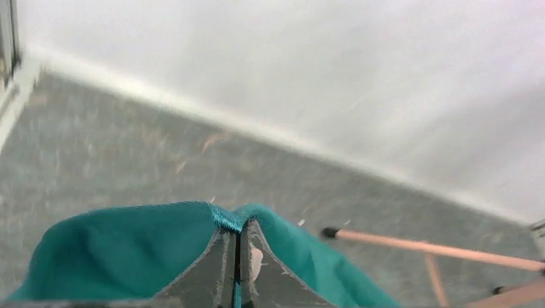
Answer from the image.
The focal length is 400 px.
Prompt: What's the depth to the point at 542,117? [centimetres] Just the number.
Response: 72.0

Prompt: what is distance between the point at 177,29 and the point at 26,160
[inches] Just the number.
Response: 11.2

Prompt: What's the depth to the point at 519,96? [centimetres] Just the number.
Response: 68.4

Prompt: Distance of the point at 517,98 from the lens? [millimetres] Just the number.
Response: 689

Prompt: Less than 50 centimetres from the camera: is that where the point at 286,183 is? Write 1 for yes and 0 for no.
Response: 0

